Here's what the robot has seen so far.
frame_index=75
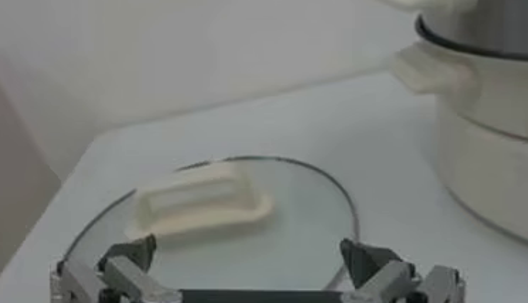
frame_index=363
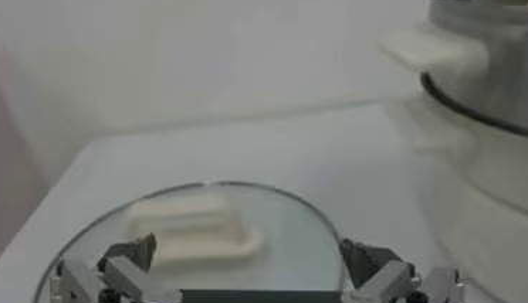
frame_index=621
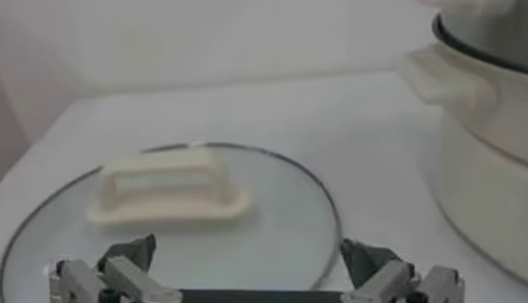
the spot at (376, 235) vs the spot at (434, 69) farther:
The spot at (376, 235).
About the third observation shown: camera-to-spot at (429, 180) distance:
43 cm.
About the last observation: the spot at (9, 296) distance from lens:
35 cm.
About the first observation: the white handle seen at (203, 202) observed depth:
43 cm.
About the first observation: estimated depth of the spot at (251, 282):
38 cm.
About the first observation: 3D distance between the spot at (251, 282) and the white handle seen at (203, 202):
9 cm.
